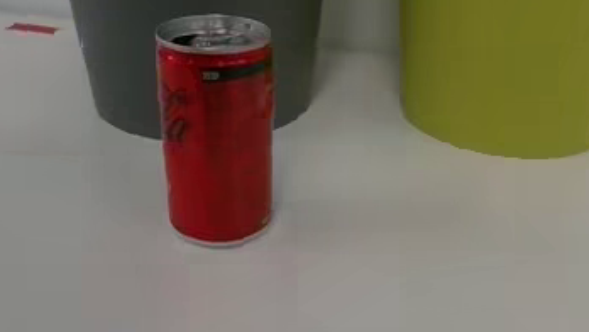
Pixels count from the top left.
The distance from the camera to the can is 292 millimeters.
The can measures 50 millimeters across.
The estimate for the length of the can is 113 millimeters.
